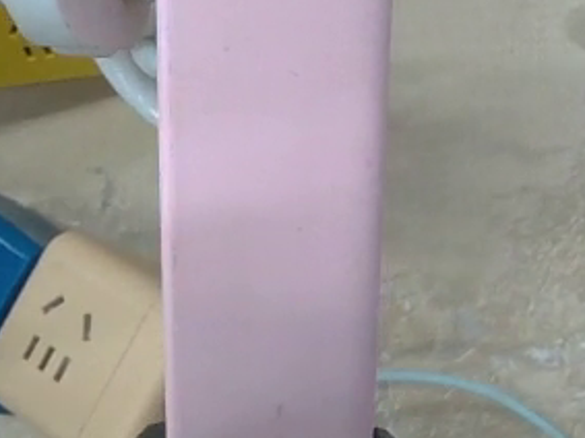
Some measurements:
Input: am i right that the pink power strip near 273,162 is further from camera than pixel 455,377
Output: no
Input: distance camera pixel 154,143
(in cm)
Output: 33.3 centimeters
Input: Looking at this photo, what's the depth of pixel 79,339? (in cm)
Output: 25.6 centimeters
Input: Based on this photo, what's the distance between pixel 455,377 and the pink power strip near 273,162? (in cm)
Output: 18.5 centimeters
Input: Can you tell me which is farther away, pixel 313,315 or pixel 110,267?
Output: pixel 110,267
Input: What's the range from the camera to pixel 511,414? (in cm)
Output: 26.8 centimeters
